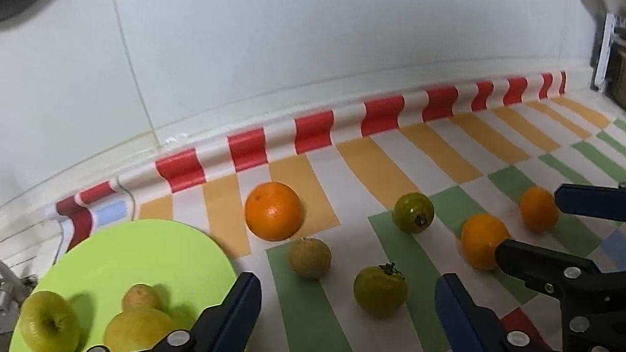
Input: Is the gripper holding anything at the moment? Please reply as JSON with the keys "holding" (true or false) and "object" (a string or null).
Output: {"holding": false, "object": null}
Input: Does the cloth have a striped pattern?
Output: Yes, it does.
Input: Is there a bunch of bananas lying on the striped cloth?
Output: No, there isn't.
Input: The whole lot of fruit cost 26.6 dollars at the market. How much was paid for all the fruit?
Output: The fruit cost 26.6 dollars.
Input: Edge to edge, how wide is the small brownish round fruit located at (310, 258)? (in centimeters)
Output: 3 cm
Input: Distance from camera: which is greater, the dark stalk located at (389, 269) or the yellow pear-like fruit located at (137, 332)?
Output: the dark stalk
